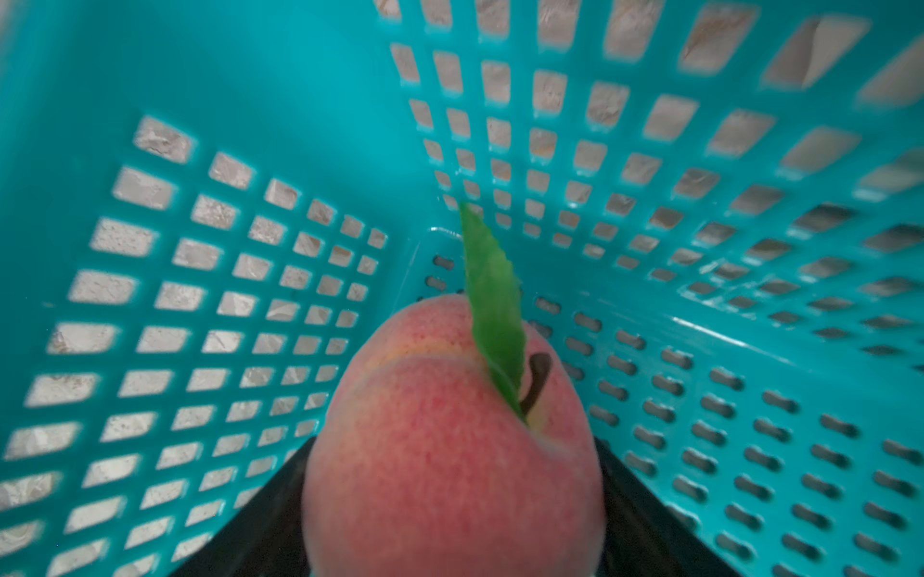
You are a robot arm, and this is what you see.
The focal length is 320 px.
| Up/down to aim the fingers at the teal lattice basket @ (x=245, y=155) (camera frame) | up |
| the teal lattice basket depth along approach from the jaw tips | 2.2 cm |
| lateral correction for the teal lattice basket | left |
